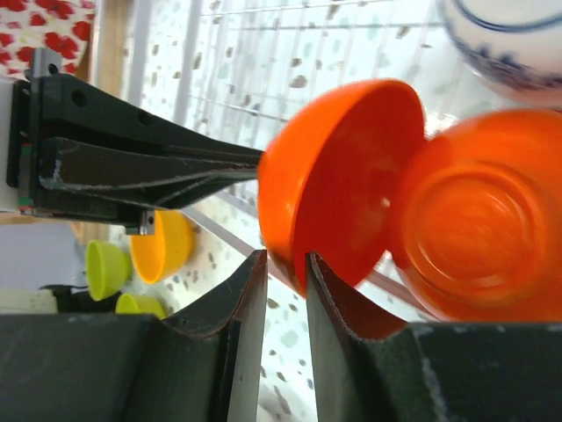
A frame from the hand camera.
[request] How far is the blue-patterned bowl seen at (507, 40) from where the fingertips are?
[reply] Around 11.8 cm, I'd say.
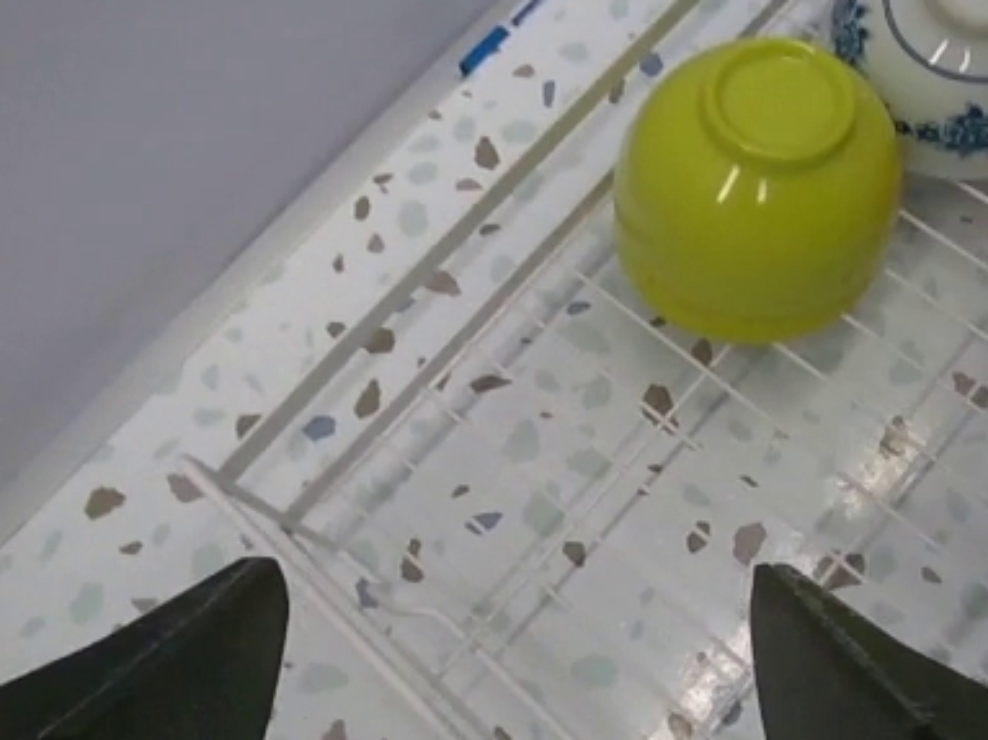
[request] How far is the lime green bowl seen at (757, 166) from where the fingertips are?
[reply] Around 23.4 cm, I'd say.
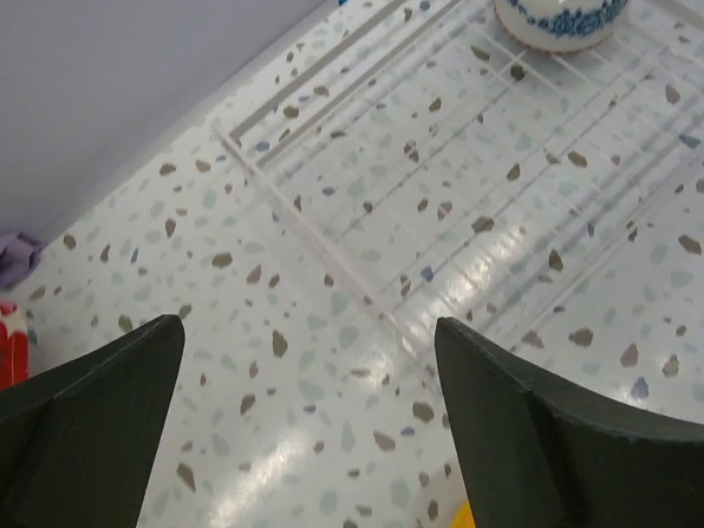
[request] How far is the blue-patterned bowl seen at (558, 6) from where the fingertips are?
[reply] Around 38.4 cm, I'd say.
